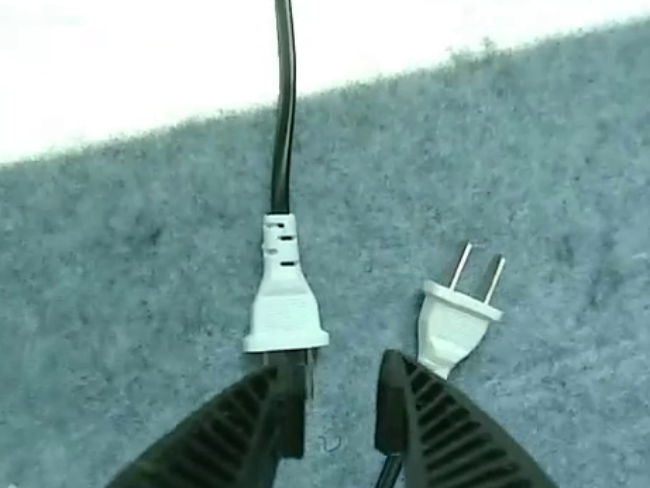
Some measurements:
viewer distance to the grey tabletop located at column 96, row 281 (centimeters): 19.3
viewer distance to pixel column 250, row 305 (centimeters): 19.8
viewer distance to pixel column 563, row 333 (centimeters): 21.1
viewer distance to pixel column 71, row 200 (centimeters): 19.3
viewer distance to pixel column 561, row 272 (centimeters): 21.2
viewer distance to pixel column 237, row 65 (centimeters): 20.3
